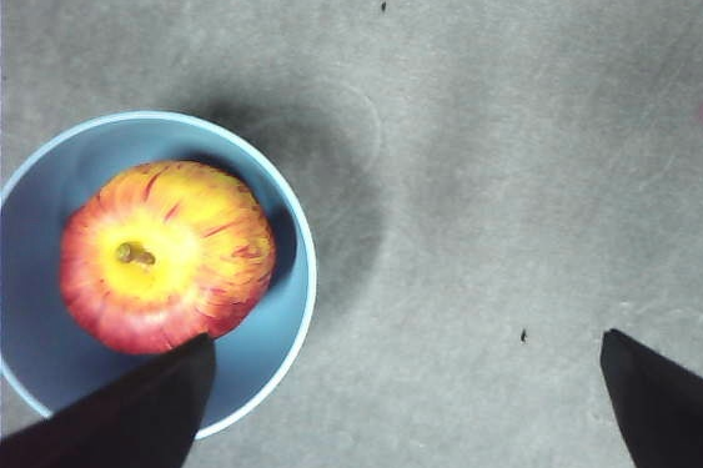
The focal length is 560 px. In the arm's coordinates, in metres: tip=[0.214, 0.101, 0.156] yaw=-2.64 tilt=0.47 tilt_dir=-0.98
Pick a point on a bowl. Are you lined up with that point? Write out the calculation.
Bowl: pixel (282, 340)
Where the gripper would land: (422, 306)
Gap right in the picture ≈ -0.052 m
Gap up in the picture ≈ -0.010 m
Picture right, in the arm's axes = (cos(yaw), sin(yaw)) = (cos(-2.64), sin(-2.64)) = (-0.877, -0.481)
Picture up, in the arm's axes = (-sin(yaw), cos(yaw)) = (0.481, -0.877)
Move = gap right · picture right + gap up · picture up = -0.052 · (-0.877, -0.481) + (-0.010) · (0.481, -0.877) = (0.041, 0.034) m
Target = tip + move = (0.214, 0.101) + (0.041, 0.034) = (0.255, 0.135) m
Distance to move = √(0.041² + 0.034²) = 0.053 m
Lined up (within 0.02 m)? 0.053 ≥ 0.02, so no
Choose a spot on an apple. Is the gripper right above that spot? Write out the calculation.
Apple: pixel (164, 256)
Where the gripper would land: (422, 306)
Gap right in the picture ≈ -0.089 m
Gap up in the picture ≈ 0.020 m
Picture right, in the arm's axes = (cos(yaw), sin(yaw)) = (cos(-2.64), sin(-2.64)) = (-0.877, -0.481)
Picture up, in the arm's axes = (-sin(yaw), cos(yaw)) = (0.481, -0.877)
Move = gap right · picture right + gap up · picture up = -0.089 · (-0.877, -0.481) + 0.020 · (0.481, -0.877) = (0.088, 0.025) m
Target = tip + move = (0.214, 0.101) + (0.088, 0.025) = (0.302, 0.126) m
Distance to move = √(0.088² + 0.025²) = 0.091 m
Lined up (within 0.02 m)? 0.091 ≥ 0.02, so no
